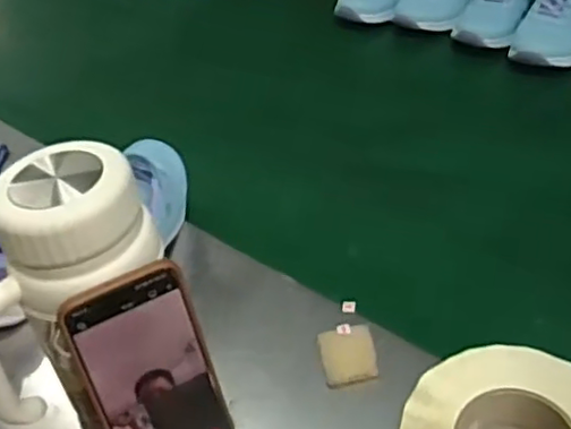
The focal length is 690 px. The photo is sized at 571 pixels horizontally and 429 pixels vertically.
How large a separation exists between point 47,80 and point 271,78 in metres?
0.332

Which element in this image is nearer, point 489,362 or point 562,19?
point 489,362

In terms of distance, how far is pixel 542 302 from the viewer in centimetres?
60.1

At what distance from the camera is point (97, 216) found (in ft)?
1.393

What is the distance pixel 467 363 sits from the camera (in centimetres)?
50.4

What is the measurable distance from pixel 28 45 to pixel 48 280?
0.814m

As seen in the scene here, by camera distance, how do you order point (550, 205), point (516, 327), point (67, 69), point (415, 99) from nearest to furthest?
point (516, 327) → point (550, 205) → point (415, 99) → point (67, 69)

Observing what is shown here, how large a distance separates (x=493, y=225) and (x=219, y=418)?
0.332 m

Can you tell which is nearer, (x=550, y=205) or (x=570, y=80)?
(x=550, y=205)

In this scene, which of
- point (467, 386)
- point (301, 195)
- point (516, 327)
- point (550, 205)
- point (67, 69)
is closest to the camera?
point (467, 386)

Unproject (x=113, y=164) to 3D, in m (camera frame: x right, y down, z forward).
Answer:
(-0.108, -0.033, 0.447)

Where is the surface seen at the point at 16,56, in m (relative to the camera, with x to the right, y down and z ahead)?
(-0.428, -0.255, 1.113)

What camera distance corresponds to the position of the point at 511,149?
79.1cm

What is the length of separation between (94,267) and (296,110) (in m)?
0.524

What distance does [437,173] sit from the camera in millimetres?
782

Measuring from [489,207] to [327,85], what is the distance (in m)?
0.348

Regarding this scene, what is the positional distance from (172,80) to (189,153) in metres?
0.178

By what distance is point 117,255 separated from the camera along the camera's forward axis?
1.512ft

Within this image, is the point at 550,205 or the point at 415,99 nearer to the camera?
the point at 550,205

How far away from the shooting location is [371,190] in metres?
0.775

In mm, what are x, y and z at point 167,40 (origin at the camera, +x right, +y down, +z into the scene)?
(-191, -282, 1105)

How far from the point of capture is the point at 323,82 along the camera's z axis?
0.976 m

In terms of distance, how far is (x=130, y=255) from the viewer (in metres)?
0.467
